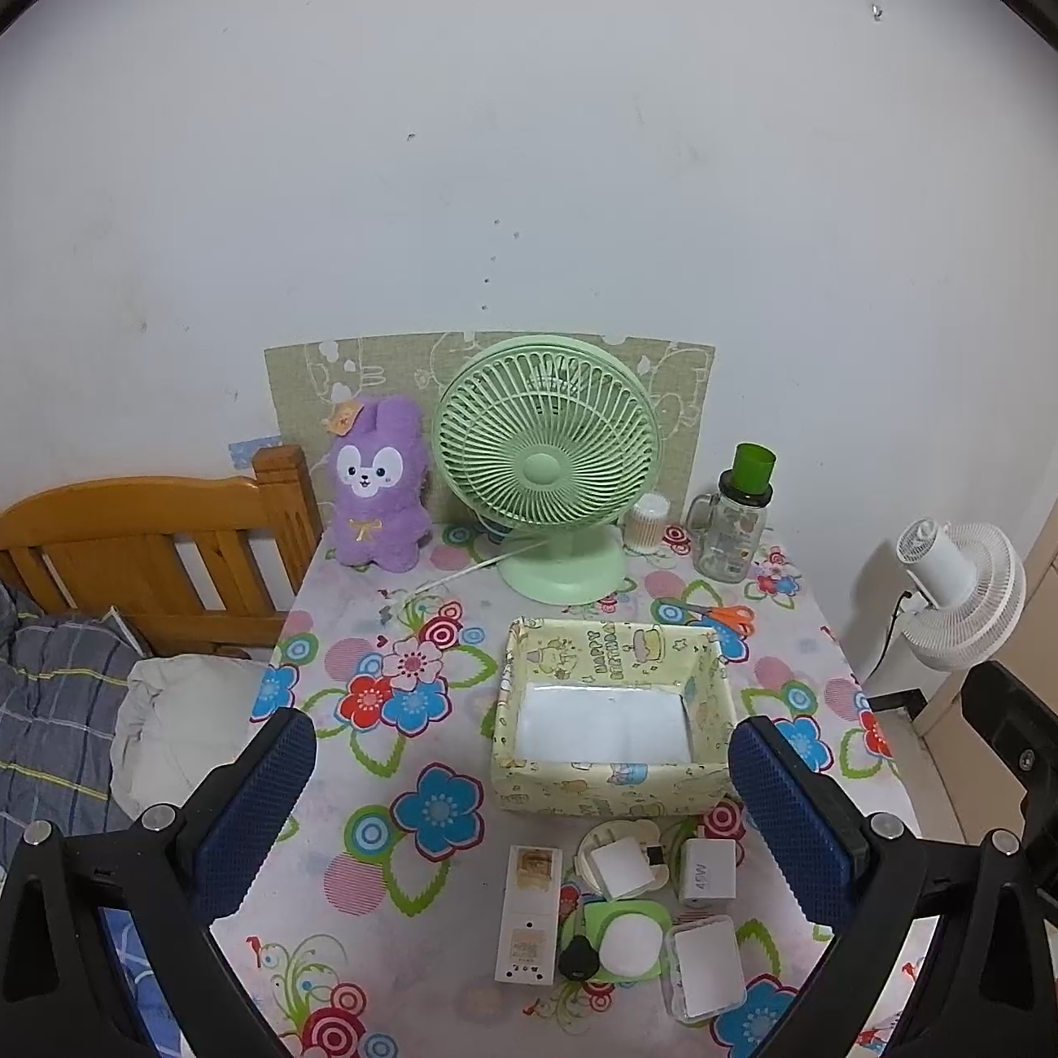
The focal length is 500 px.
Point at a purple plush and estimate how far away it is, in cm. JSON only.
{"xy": [379, 461], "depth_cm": 60.0}
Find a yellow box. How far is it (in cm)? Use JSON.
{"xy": [546, 652], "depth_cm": 48.4}
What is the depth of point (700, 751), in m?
0.426
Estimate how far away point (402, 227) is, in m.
0.476
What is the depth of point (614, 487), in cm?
46.7
